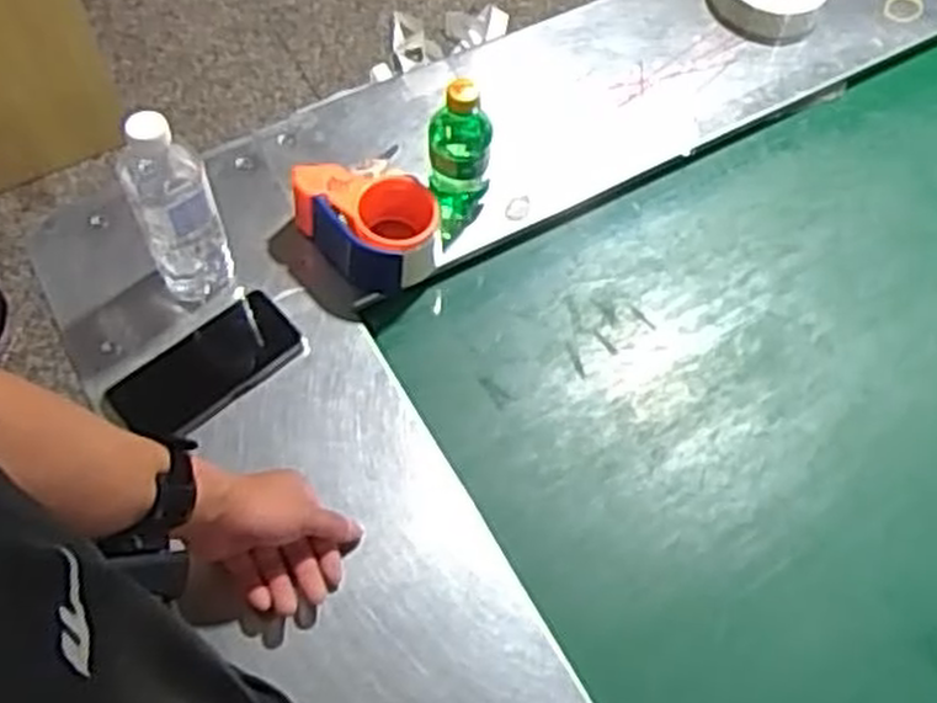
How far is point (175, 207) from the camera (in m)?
0.82
